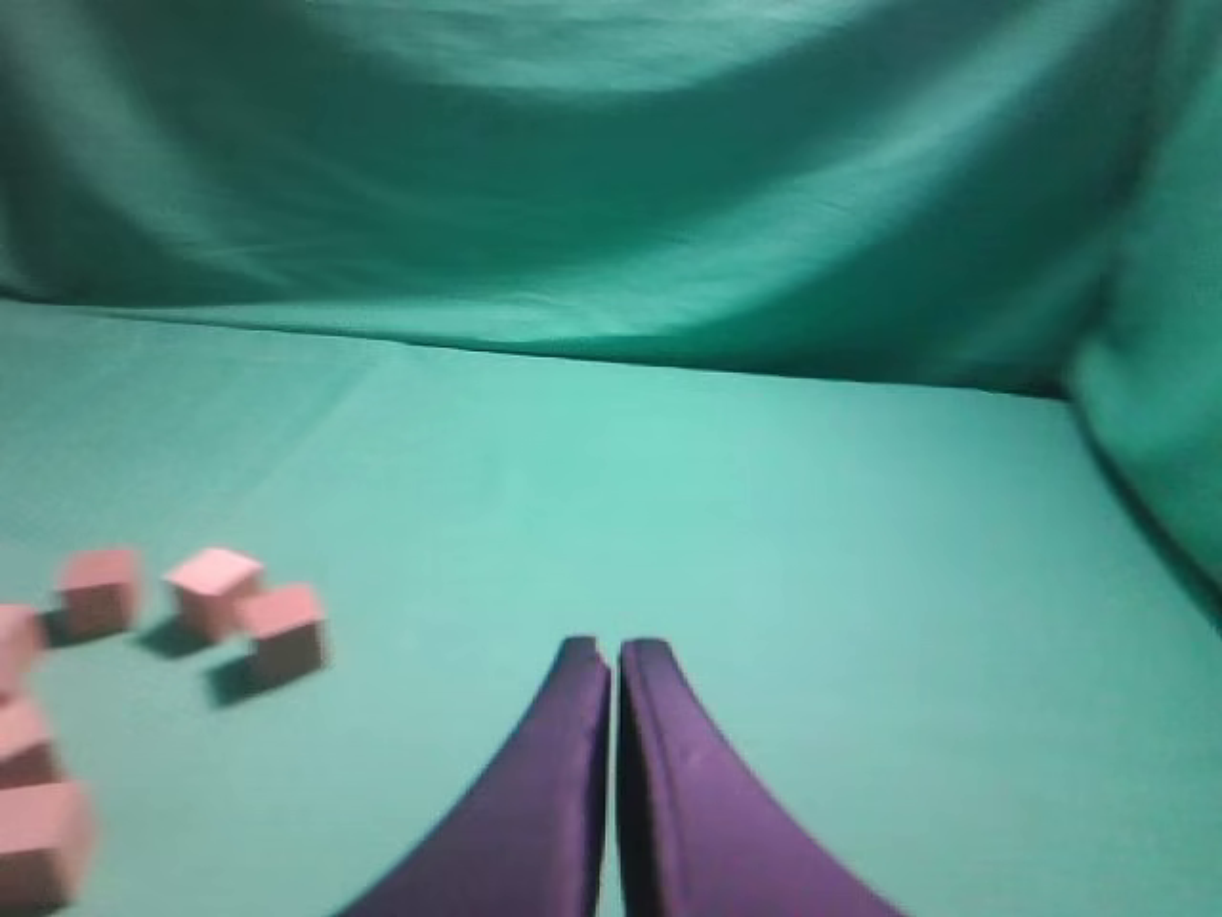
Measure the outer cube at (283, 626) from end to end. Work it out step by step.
True span ≈ 4.0 cm
Endpoints: (274, 591), (296, 674)
Span in the image = √((296 − 274)² + (674 − 591)²) = 86 px
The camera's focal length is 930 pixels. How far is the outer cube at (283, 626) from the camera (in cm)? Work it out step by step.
Depth = focal length × true span ÷ span in the image = 930 × 4.0 ÷ 86 = 43.3 cm
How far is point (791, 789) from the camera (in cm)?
35.5
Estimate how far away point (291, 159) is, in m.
0.771
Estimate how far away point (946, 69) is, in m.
0.629
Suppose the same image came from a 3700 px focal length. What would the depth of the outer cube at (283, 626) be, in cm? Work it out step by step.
Depth = focal length × true span ÷ span in the image = 3700 × 4.0 ÷ 86 = 172.1 cm
